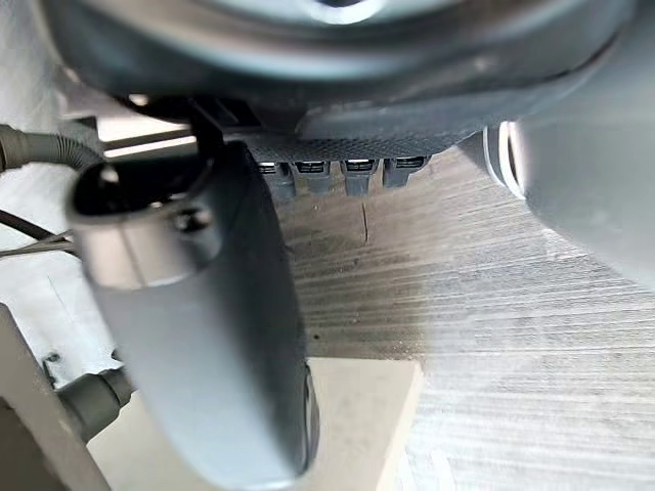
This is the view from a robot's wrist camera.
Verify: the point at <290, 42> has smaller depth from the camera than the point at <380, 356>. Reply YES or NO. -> YES
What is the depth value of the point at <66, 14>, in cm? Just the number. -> 4.0
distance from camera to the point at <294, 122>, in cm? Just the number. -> 6.6
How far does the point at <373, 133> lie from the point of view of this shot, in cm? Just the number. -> 7.1
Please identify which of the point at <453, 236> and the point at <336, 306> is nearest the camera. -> point at <453, 236>
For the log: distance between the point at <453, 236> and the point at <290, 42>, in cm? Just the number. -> 66.3
